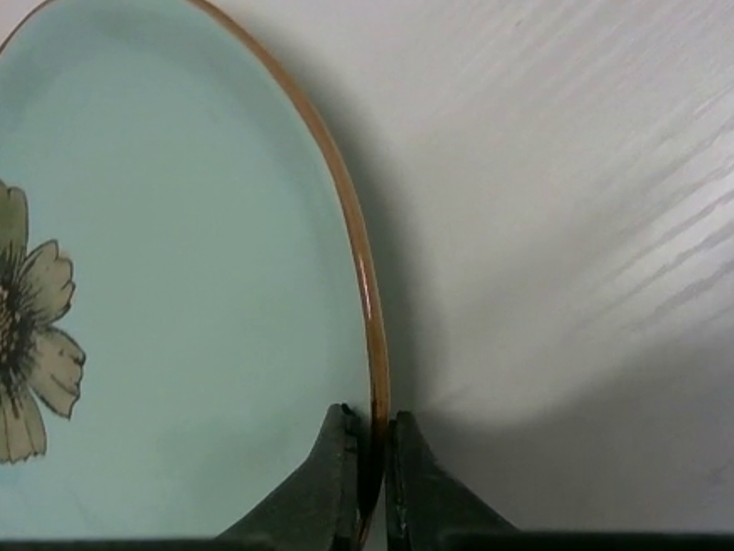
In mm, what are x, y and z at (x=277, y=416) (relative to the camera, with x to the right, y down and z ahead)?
(-22, 35, 164)

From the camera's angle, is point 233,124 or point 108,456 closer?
point 233,124

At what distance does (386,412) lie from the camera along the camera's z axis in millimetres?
138

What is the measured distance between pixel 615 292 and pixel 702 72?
41mm

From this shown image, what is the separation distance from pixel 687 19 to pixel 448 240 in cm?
6.0

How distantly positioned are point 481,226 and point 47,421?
6.57 inches

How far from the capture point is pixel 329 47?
160mm

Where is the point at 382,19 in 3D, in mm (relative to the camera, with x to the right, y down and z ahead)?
(4, -57, 152)

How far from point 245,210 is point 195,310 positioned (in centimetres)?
3.3

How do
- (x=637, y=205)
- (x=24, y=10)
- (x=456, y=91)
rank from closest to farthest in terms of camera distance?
(x=637, y=205), (x=456, y=91), (x=24, y=10)

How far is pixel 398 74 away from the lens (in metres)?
0.150

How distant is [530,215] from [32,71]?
15.9 centimetres

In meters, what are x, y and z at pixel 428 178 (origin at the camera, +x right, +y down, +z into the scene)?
(0.013, -0.021, 0.147)

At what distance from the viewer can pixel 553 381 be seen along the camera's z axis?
132 millimetres

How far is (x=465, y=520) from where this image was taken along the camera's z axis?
8.2 centimetres

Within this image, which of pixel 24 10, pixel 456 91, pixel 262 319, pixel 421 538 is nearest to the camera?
pixel 421 538

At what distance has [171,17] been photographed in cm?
16.8

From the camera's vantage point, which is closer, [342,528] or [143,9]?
[342,528]

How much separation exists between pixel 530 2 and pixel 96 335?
15.6 centimetres

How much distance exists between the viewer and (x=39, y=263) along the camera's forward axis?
220mm

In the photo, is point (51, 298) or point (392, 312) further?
point (51, 298)

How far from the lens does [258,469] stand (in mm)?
168

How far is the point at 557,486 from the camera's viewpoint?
0.132 meters
